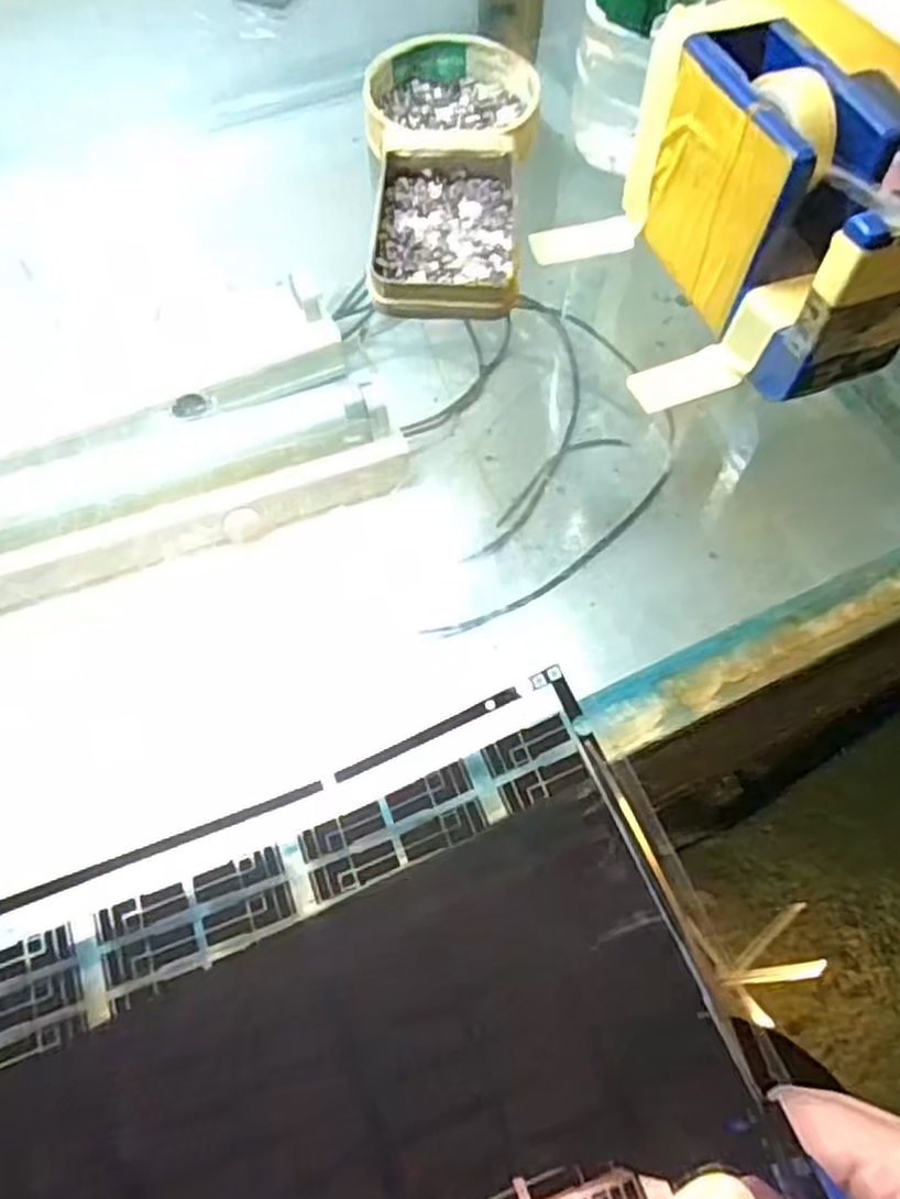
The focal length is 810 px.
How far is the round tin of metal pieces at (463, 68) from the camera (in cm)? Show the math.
Edges: (363, 98), (540, 98)
True size ≈ 8.5 cm
Size in the image = 540 - 363 = 177 px
Distance = focal length * true size / size in the image = 810 * 8.5 / 177 = 38.9 cm
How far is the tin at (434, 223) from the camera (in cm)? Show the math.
Edges: (445, 149), (445, 319)
True size ≈ 7.3 cm
Size in the image = 319 - 149 = 170 px
Distance = focal length * true size / size in the image = 810 * 7.3 / 170 = 34.8 cm
